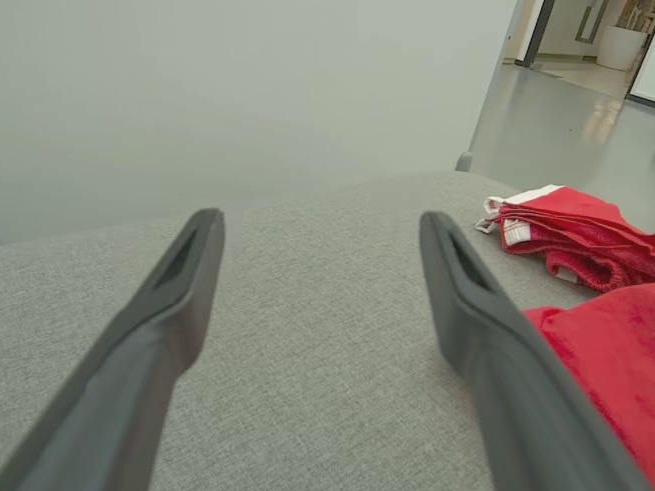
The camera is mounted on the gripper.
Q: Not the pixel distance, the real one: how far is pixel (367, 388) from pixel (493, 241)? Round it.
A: 24 cm
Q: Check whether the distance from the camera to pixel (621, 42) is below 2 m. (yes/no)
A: no
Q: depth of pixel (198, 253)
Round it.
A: 9 cm
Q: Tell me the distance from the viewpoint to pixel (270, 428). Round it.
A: 24 cm
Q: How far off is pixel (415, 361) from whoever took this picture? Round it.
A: 30 cm
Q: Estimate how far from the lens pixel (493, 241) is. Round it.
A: 46 cm
